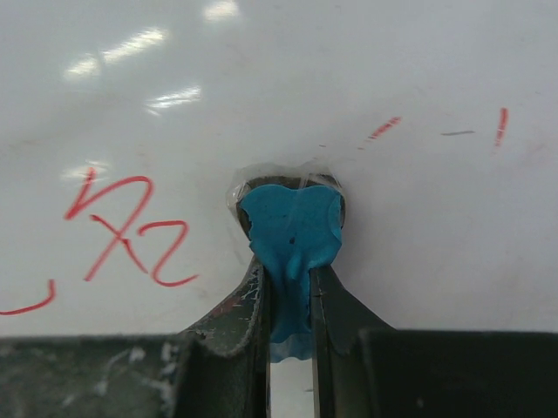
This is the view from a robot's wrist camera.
Check whether the distance from the camera to the blue wad located at (293, 222) is below 23 cm. (Y/N)
=> Y.
How far back from the lens is the surface at (377, 234) (centimetres)? Use a full sentence.
=> The surface at (377, 234) lies at roughly 14.3 cm from the camera.
Nearer to camera: the surface at (476, 367), or the surface at (146, 265)? Use a full sentence.
=> Of the surface at (476, 367) and the surface at (146, 265), the lower depth value goes to the surface at (476, 367).
